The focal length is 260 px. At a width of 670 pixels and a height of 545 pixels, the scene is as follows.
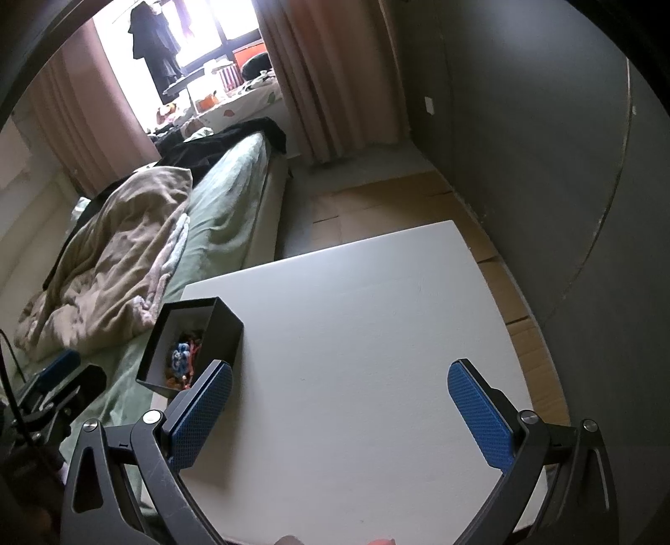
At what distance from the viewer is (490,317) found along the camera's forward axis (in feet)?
0.736

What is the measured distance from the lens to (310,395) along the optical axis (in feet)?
0.765

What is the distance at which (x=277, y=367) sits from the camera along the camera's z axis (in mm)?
261

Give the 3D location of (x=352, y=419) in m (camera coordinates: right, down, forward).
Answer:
(0.012, 0.116, 0.209)

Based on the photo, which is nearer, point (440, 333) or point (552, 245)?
point (440, 333)

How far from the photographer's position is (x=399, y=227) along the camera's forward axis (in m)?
1.005

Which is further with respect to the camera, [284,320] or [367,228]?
[367,228]

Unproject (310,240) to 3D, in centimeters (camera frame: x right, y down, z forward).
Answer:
(-12.0, -20.7, 110.3)

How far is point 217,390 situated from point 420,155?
1601mm

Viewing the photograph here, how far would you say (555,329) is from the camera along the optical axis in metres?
0.505

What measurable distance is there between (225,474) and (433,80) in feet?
4.445

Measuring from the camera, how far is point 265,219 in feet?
2.974

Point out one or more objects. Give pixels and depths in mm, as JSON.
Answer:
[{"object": "green bed", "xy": [234, 210], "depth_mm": 679}]

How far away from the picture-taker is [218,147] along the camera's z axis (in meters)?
0.919

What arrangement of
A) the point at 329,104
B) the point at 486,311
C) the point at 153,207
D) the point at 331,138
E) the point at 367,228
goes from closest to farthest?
the point at 486,311 < the point at 153,207 < the point at 367,228 < the point at 329,104 < the point at 331,138

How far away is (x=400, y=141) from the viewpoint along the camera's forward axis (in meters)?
1.437

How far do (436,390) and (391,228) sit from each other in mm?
888

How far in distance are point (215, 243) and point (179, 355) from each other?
0.369m
